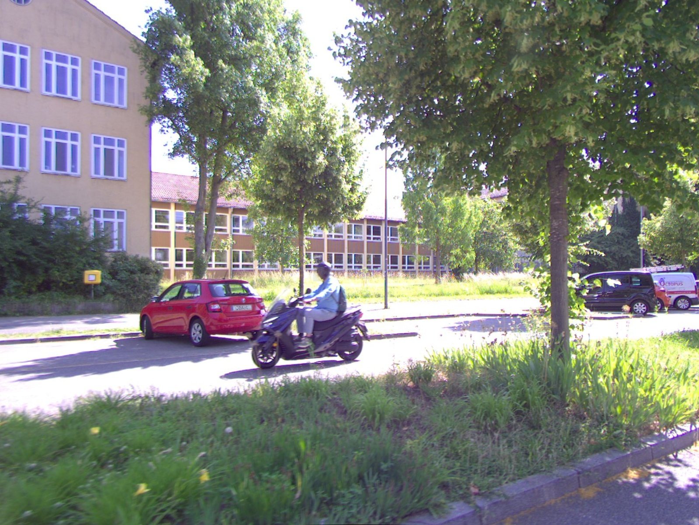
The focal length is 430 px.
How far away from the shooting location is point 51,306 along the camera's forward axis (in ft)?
50.5

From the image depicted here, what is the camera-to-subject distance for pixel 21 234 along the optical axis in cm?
1585

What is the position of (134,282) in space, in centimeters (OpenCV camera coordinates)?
(-840, 75, 1704)

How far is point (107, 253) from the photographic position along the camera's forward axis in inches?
711

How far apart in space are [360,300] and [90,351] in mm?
5943

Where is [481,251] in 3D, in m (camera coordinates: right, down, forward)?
(13.03, -1.04, 42.05)

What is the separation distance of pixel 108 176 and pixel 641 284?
82.2ft

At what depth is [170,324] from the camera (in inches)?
402

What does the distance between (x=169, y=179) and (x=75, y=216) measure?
122 feet

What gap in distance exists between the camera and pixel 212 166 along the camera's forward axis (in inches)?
975

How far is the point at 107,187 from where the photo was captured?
22.1 metres

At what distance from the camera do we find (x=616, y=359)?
448 centimetres

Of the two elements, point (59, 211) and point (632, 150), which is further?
point (59, 211)

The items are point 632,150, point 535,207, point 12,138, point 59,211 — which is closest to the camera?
point 632,150

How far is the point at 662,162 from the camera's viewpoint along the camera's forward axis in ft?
12.9

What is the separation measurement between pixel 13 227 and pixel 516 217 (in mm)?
18018

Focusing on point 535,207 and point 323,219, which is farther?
point 323,219

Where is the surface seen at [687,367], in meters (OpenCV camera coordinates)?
(3.77, 1.12, 4.70)

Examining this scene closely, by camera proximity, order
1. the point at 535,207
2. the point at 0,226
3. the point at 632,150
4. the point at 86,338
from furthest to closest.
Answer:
the point at 0,226
the point at 86,338
the point at 535,207
the point at 632,150

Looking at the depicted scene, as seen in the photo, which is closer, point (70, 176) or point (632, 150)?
point (632, 150)

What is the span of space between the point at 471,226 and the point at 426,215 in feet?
20.4

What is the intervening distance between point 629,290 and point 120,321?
62.2 ft

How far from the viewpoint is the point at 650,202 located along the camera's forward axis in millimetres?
4587
